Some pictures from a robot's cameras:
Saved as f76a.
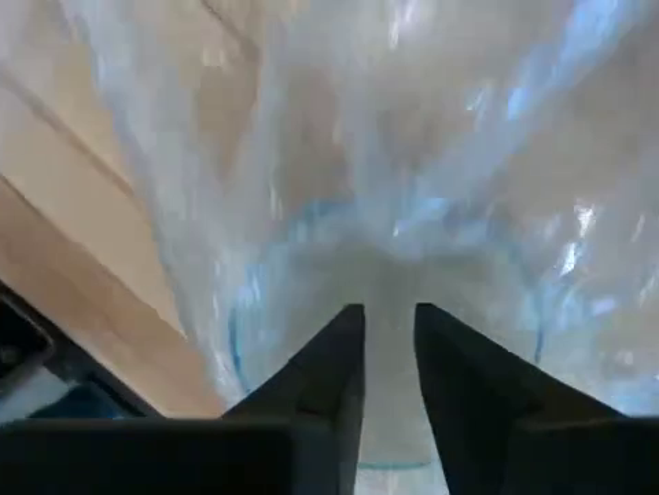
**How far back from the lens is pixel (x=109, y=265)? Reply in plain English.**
I'd estimate 23.8 cm.

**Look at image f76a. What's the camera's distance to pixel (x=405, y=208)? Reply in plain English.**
Roughly 18.4 cm.

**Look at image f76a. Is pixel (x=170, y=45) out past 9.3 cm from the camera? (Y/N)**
Y

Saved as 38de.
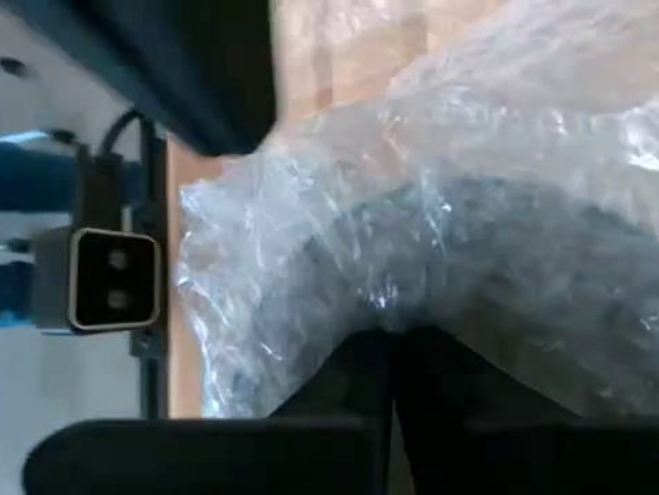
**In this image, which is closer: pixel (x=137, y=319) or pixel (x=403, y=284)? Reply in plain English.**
Pixel (x=403, y=284) sits closer.

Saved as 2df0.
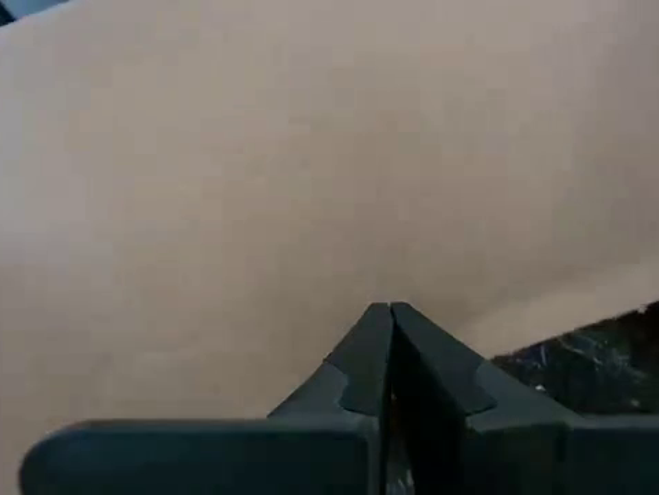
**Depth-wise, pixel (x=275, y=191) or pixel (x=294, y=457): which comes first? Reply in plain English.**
That would be pixel (x=294, y=457).

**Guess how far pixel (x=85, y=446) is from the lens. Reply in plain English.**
It's 3.5 cm away.

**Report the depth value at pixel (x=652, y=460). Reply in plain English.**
Close to 3.3 cm.

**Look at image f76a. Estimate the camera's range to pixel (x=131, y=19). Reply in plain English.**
Pixel (x=131, y=19) sits about 19.8 cm away.

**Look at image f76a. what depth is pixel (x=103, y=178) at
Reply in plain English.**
I'd say 22.3 cm.

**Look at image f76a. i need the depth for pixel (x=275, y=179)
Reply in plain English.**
Maybe 19.9 cm.

